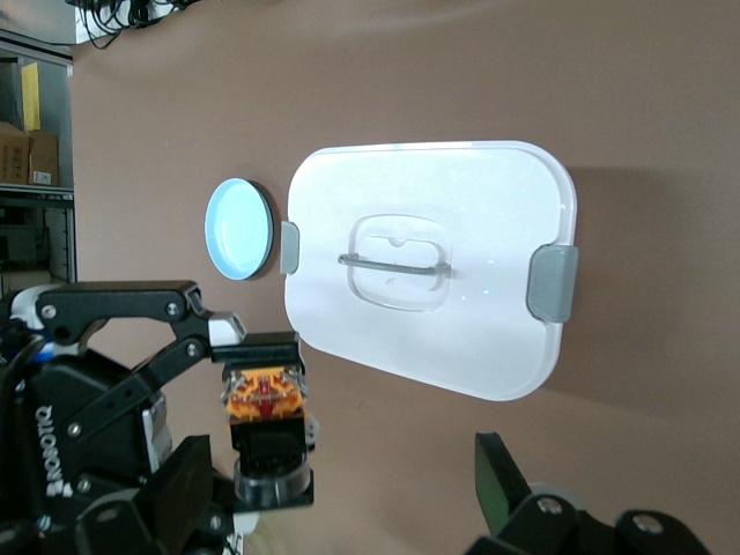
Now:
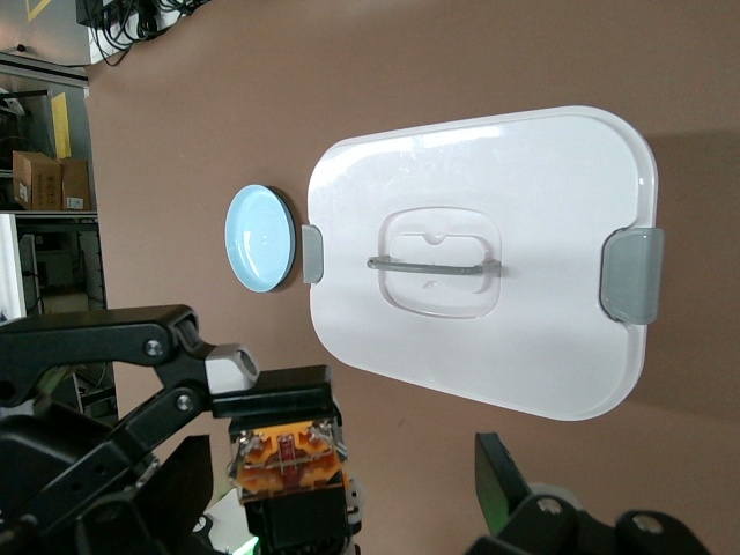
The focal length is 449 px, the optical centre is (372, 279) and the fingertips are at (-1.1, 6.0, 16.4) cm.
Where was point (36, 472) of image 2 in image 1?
[78, 395]
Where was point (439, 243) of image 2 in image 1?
[401, 246]
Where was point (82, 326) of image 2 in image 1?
[120, 290]
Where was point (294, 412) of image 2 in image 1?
[271, 361]
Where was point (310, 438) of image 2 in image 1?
[282, 381]
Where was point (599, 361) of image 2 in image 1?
[522, 351]
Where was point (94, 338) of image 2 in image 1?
[130, 299]
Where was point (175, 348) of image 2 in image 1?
[187, 311]
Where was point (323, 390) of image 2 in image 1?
[292, 346]
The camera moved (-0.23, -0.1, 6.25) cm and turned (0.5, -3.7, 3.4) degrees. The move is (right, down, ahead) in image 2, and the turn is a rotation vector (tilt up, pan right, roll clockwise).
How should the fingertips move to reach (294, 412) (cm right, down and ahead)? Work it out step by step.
Same point in image 1: (271, 361)
Lens distortion: small
With the camera's turn undone = (271, 361) rotated by (-0.5, 3.7, -3.4) degrees = (306, 369)
Parallax in y = 369 - 412 = -43 px
Pixels from centre = 369 - 279 = 90 px
Depth = (focal length * move down - pixels from centre * move ahead) / parallax = (449 * (-0.1) - 90 * 6.25) / (-43) = (-44.9 - 562.5) / (-43) = -607.4 / (-43) = 14.1 cm
Right of the camera = (x - centre x) * depth / focal length = (294 - 372) * 14.1 / 449 = -2.4 cm
Down from the camera = (y - centre y) * depth / focal length = (412 - 279) * 14.1 / 449 = 4.2 cm
Offset = (right, down, depth) - fingertips = (-2.4, 4.2, 14.1) - (-1.1, 6.0, 16.4) = (-1.3, -1.8, -2.3) cm
Would closing now pinch that exact spot? no
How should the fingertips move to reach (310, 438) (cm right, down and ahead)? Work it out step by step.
Same point in image 1: (282, 381)
Lens distortion: small
With the camera's turn undone = (282, 381) rotated by (-0.5, 3.7, -3.4) degrees = (318, 388)
Parallax in y = 388 - 438 = -50 px
Pixels from centre = 388 - 279 = 109 px
Depth = (focal length * move down - pixels from centre * move ahead) / parallax = (449 * (-0.1) - 109 * 6.25) / (-50) = (-44.9 - 681.25) / (-50) = -726.15 / (-50) = 14.5 cm
Right of the camera = (x - centre x) * depth / focal length = (310 - 372) * 14.5 / 449 = -2.0 cm
Down from the camera = (y - centre y) * depth / focal length = (438 - 279) * 14.5 / 449 = 5.1 cm
Offset = (right, down, depth) - fingertips = (-2.0, 5.1, 14.5) - (-1.1, 6.0, 16.4) = (-0.9, -0.9, -1.9) cm
Would closing now pinch that exact spot? maybe
